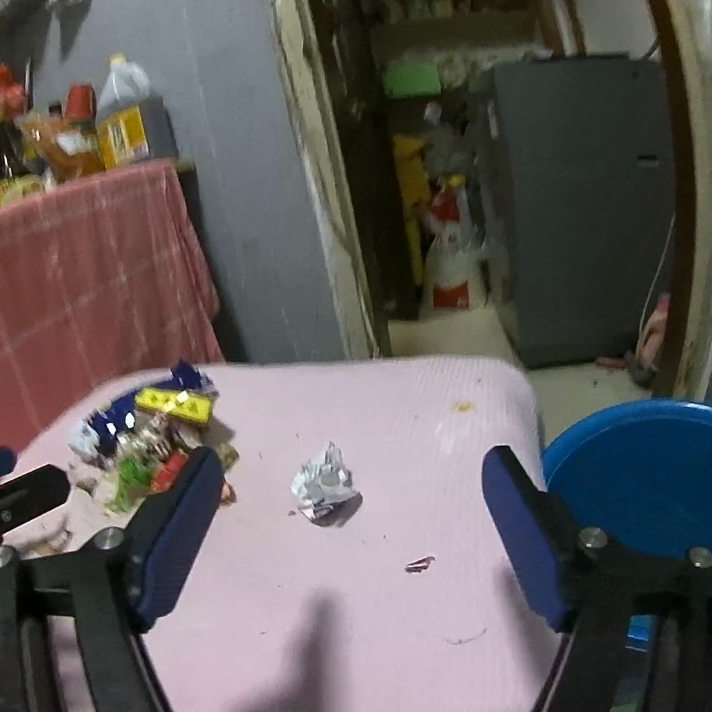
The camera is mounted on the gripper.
<question>which is deeper the crumpled paper seen at x=325, y=484 or the blue bucket seen at x=684, y=492</question>
<answer>The blue bucket.</answer>
<question>width check, the crumpled paper seen at x=325, y=484 vs 0.92 inches: is it wider
(Y/N)</question>
<answer>Y.</answer>
<question>Length of the straight line joining the crumpled paper seen at x=325, y=484 and the blue bucket seen at x=684, y=492? Roughly is fine.</question>
<answer>16 inches.</answer>
